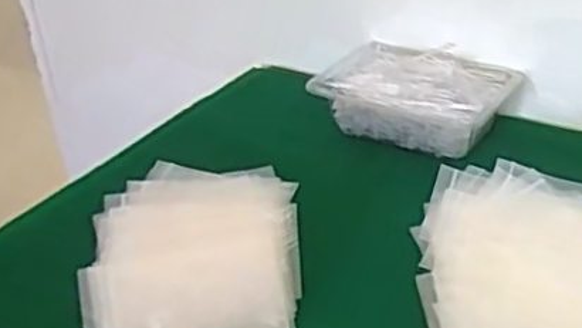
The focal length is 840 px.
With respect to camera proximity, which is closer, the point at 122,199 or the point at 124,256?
the point at 124,256

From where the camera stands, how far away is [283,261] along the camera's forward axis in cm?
61.5

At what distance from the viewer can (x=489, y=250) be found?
0.594m

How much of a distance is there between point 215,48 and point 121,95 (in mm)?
144

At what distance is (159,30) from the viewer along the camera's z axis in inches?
44.01

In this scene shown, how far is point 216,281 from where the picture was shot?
59.2 centimetres

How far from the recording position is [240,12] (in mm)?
1062

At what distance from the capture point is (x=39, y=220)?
68.5 cm

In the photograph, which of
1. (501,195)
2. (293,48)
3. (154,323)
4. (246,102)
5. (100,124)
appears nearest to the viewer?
(154,323)

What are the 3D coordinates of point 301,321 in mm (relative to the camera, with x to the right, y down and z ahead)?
(8, 110, 590)

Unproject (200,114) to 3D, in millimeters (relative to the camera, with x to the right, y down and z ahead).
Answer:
(-87, -49, 864)

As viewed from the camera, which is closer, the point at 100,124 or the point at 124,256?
the point at 124,256

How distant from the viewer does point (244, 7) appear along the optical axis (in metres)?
1.058

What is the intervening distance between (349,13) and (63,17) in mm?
375

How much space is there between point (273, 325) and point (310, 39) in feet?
1.758

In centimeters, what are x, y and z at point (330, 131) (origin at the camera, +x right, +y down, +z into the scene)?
(3.8, -3.1, 80.8)

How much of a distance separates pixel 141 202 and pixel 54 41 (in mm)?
530

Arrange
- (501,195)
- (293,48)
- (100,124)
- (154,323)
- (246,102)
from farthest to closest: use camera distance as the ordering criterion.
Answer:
(100,124) > (293,48) > (246,102) > (501,195) > (154,323)

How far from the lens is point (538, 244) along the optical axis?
600 mm

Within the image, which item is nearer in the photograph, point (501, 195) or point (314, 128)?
point (501, 195)

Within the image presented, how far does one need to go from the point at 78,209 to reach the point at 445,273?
0.299m

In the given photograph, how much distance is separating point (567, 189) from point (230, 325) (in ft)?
0.933

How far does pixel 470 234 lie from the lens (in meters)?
0.607
